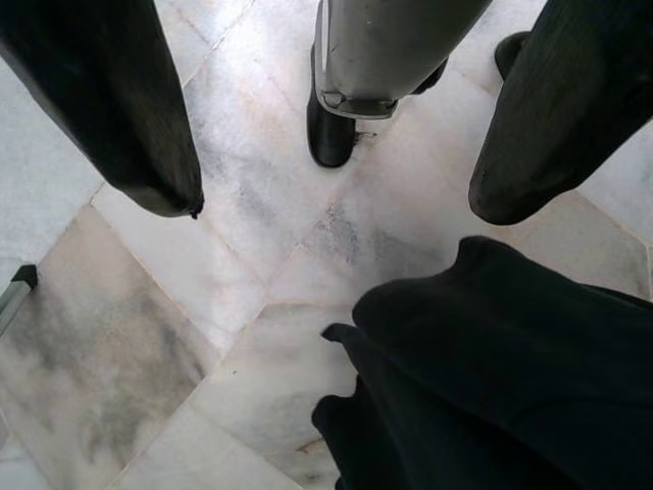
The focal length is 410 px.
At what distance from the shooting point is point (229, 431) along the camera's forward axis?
0.64 metres

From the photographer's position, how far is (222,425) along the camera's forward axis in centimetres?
63.4

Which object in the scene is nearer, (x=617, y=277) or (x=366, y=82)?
(x=366, y=82)

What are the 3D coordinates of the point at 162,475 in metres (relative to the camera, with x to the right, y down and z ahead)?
(-0.262, 0.352, 0.643)

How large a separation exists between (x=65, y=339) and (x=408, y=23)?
664 millimetres

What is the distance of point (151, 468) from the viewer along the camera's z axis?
2.102 ft

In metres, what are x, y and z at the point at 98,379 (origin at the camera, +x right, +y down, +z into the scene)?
(-0.354, 0.194, 0.624)

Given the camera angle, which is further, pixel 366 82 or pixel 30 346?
pixel 30 346

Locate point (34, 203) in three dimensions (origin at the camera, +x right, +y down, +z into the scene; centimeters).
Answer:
(-42.8, -7.3, 58.9)

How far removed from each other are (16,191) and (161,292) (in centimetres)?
25.2

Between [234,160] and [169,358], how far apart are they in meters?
0.32

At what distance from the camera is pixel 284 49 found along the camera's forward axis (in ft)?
1.88

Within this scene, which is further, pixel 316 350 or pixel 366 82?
pixel 316 350

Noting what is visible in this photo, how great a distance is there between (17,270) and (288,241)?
0.40m

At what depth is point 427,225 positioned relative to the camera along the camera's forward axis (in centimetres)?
60.4

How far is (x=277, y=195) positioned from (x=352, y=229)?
0.12 m

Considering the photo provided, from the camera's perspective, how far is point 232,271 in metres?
0.61

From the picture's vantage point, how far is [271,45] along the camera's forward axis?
0.57 m

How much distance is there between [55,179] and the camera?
0.59m

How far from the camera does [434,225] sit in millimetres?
604

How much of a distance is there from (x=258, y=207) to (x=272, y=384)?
10.66 inches
